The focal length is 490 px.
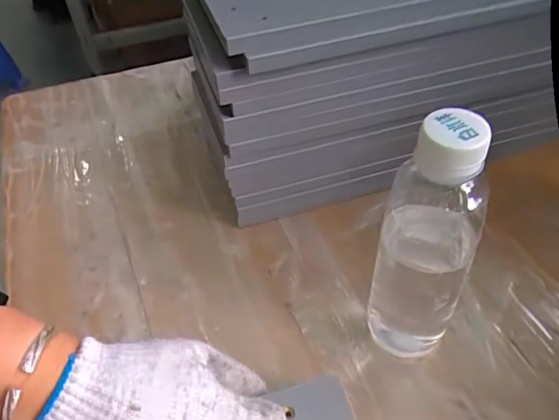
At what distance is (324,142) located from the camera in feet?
1.285

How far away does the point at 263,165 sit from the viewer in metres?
0.391

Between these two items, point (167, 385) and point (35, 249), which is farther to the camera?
point (35, 249)

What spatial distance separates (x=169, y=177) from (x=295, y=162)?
138 millimetres

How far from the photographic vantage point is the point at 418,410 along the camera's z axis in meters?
0.324

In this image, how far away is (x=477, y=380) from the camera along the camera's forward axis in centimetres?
33.6

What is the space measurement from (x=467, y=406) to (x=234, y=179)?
234mm

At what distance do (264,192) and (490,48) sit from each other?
8.10 inches

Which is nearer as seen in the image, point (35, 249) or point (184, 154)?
point (35, 249)

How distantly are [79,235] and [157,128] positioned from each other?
0.152 metres

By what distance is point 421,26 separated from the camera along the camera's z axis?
0.330m

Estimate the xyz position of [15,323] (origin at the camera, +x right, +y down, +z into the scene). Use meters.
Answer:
(-0.139, 0.060, 0.258)

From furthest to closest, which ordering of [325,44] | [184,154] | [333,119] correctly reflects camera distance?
[184,154] > [333,119] > [325,44]

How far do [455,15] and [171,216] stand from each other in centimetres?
28.2

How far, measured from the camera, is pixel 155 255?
420mm

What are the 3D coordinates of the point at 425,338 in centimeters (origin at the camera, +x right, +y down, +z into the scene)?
(9.9, 8.7, 33.2)

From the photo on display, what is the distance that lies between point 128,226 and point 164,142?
11.4cm

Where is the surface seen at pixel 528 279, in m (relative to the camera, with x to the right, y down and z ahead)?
(0.198, 0.056, 0.390)

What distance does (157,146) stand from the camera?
0.513m

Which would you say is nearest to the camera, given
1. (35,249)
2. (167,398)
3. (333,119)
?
(167,398)

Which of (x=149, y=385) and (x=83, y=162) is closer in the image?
(x=149, y=385)

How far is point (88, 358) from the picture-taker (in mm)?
257

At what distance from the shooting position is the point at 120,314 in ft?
1.258
